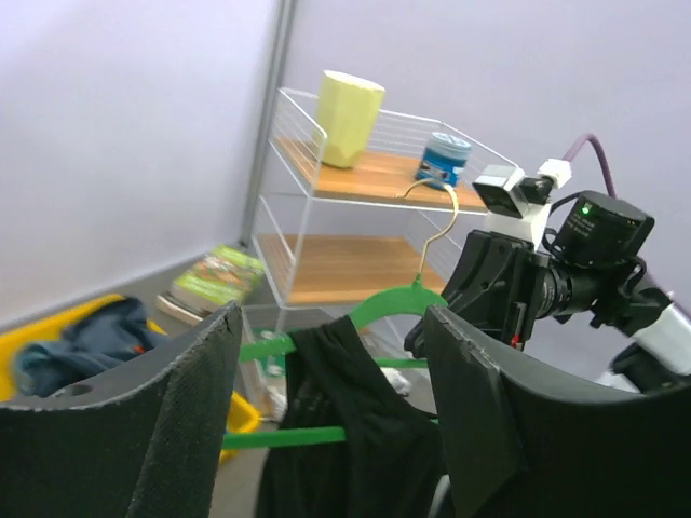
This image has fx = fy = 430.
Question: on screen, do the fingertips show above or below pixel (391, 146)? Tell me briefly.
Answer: The fingertips appear below pixel (391, 146) in the shot.

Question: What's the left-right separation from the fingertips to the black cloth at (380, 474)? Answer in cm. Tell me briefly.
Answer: 2.9 centimetres right, approximately.

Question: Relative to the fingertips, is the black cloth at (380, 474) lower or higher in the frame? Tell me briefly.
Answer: The black cloth at (380, 474) is lower in the frame.

